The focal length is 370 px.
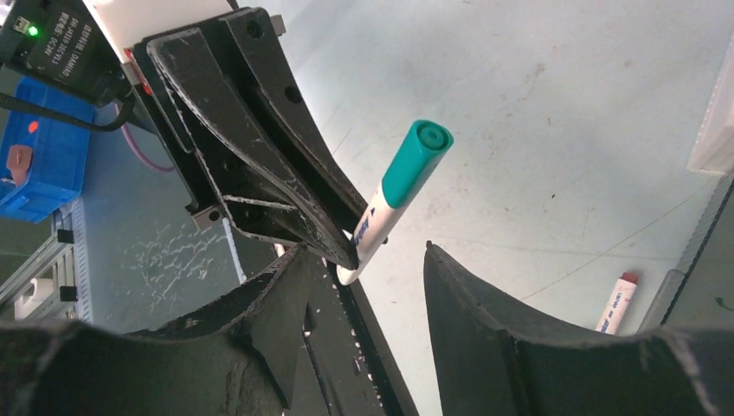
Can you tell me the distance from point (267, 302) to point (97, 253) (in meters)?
0.750

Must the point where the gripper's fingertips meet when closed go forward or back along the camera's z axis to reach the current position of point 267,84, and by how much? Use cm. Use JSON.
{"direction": "forward", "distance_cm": 1.9}

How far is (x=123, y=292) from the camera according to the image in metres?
0.604

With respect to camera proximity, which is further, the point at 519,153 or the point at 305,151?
the point at 519,153

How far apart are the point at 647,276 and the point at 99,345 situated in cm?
34.5

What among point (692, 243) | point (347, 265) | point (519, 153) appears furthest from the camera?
point (519, 153)

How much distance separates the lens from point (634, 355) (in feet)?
0.122

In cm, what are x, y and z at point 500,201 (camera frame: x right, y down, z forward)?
(12.2, -0.6, 34.9)

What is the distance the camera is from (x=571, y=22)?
13.86 inches

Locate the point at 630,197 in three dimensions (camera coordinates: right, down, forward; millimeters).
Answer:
(211, -9, 299)

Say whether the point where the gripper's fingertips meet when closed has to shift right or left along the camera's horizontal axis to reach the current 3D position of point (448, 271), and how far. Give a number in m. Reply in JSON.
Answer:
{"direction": "right", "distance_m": 0.025}

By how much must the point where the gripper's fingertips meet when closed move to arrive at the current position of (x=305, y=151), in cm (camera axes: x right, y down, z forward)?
(-2.8, -4.3, 1.9)

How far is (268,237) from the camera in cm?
19.4

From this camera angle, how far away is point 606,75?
0.328m

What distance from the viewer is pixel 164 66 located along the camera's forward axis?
147 millimetres

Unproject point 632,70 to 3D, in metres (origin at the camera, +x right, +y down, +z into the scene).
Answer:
(0.226, -0.118, 0.318)

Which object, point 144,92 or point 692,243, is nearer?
point 144,92

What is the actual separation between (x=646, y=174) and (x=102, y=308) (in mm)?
774

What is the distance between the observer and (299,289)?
12.5cm

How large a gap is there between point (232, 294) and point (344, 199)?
81 mm

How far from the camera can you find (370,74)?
45.8 cm

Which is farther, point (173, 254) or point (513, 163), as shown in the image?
point (173, 254)

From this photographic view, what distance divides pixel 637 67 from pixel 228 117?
34.0 cm

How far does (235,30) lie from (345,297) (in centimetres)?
30.1

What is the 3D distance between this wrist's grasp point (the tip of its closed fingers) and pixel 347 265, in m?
0.018

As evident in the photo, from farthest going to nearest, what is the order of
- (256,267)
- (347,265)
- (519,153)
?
1. (256,267)
2. (519,153)
3. (347,265)

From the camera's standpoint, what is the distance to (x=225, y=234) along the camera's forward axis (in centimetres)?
51.4
